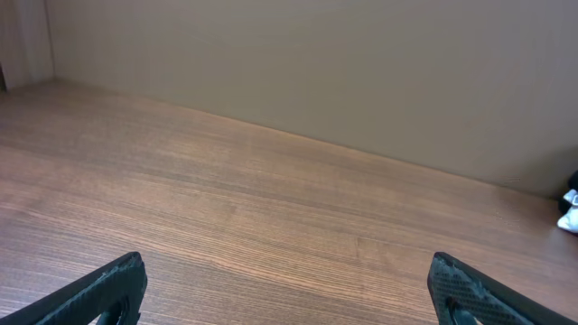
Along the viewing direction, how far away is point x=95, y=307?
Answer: 0.072 m
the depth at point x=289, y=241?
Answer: 0.349 m
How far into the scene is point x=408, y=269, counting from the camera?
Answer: 0.353 m
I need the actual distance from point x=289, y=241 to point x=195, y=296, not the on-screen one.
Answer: 0.124 m
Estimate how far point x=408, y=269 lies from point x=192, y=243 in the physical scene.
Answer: 0.255 m
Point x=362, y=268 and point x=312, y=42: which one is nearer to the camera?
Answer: point x=362, y=268
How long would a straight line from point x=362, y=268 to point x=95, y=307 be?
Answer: 0.310 m
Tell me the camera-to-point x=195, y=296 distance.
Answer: 0.263 m
